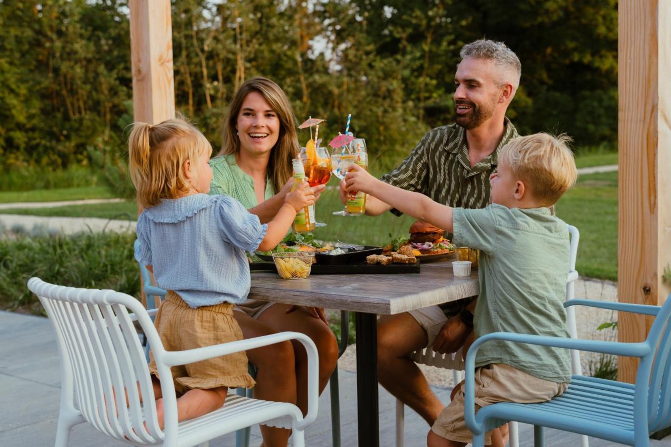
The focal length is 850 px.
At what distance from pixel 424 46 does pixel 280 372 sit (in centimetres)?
1428

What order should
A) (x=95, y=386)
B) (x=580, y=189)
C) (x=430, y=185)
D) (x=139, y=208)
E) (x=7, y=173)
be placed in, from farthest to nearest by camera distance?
(x=7, y=173)
(x=580, y=189)
(x=139, y=208)
(x=430, y=185)
(x=95, y=386)

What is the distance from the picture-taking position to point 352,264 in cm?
265

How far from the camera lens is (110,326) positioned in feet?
6.68

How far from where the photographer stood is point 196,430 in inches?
83.5

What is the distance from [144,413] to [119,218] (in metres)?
6.35

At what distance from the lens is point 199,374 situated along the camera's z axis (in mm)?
2363

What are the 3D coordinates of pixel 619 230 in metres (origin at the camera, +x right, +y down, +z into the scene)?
(1.11, 0.03, 3.32)

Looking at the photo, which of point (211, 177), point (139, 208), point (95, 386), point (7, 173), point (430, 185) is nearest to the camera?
point (95, 386)

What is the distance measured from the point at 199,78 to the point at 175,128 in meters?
12.0

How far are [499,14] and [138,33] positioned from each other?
60.5ft

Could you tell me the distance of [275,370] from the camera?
2716 mm

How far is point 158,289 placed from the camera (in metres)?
2.81

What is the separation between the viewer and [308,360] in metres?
2.47

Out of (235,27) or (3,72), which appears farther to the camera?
(3,72)

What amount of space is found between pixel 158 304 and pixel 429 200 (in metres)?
1.35

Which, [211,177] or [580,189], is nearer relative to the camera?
[211,177]

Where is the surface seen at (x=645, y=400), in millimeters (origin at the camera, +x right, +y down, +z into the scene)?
(726, 414, 1990)

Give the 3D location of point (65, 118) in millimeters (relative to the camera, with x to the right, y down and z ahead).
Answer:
(-5570, -2173, 17548)

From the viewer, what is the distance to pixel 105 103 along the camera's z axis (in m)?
16.6

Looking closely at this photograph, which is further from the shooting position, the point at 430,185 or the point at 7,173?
the point at 7,173

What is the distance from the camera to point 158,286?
258cm

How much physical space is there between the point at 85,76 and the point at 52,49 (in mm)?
1015
